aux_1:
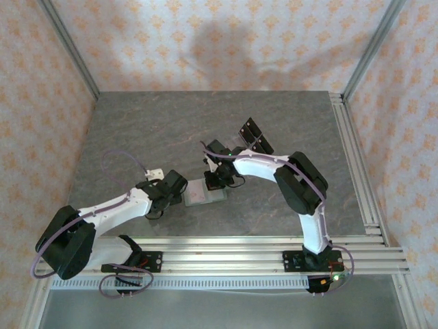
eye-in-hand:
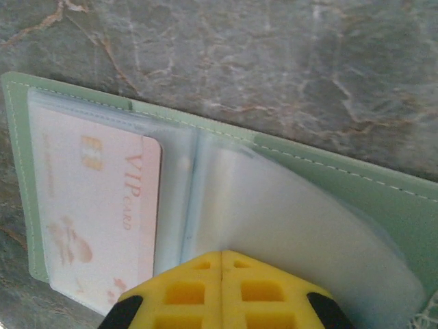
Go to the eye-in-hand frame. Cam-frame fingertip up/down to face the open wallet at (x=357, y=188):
up
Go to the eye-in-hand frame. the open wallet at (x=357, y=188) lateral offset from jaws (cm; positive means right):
3.6
